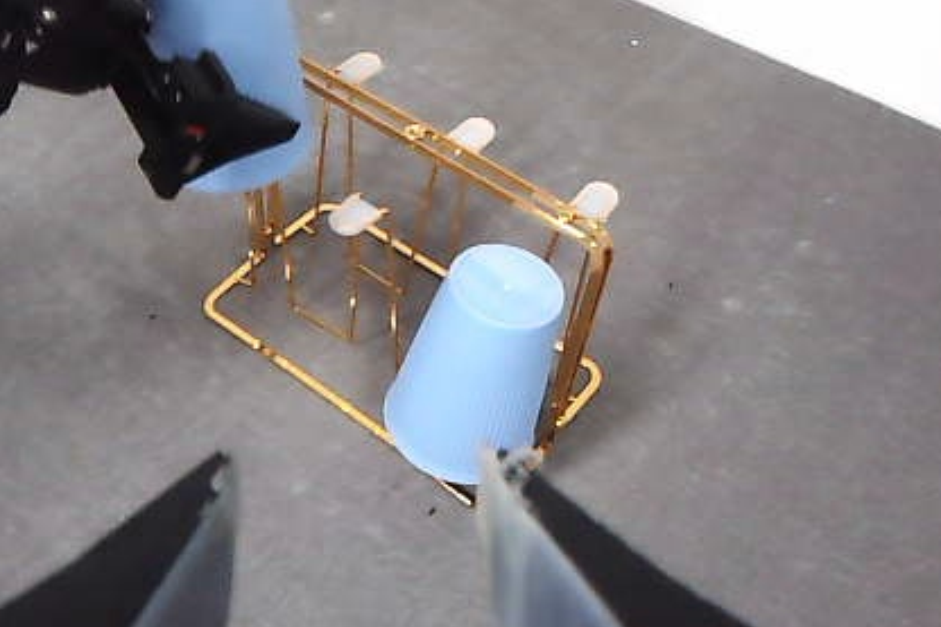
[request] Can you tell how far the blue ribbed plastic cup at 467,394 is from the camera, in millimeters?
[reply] 483
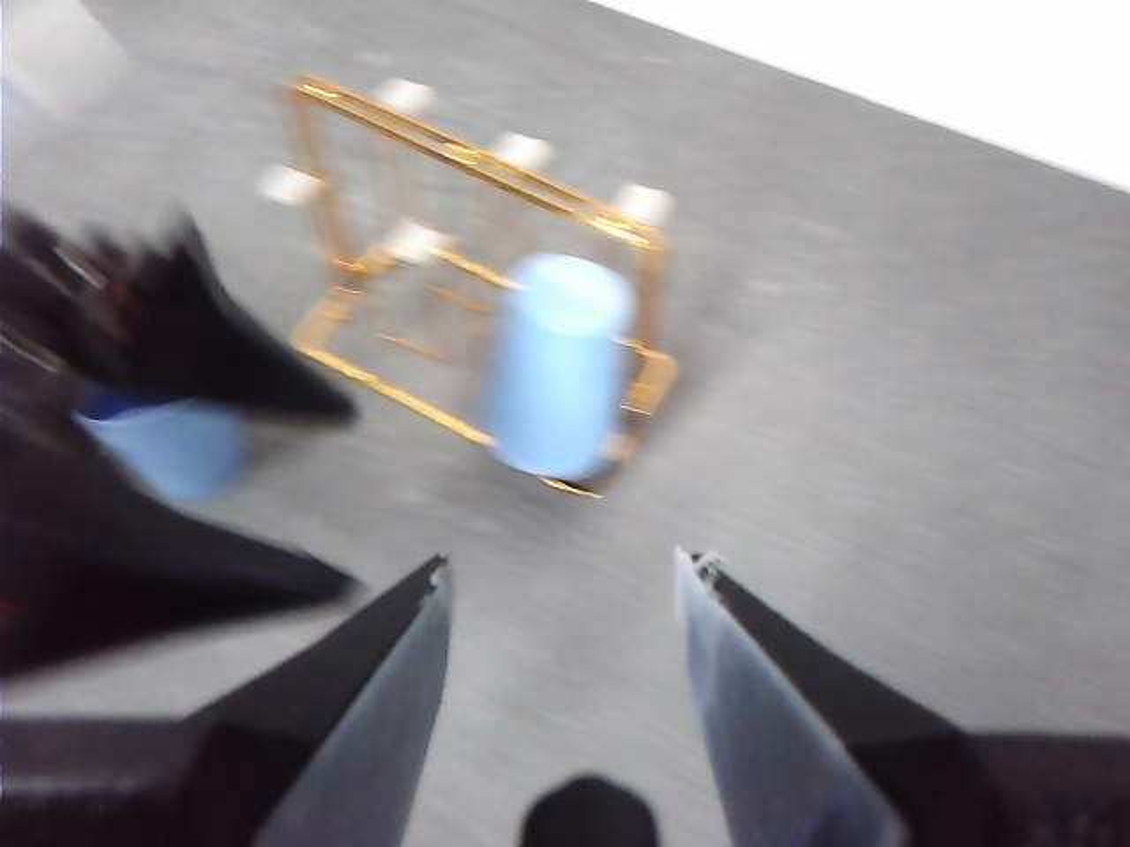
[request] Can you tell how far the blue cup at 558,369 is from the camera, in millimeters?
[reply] 395
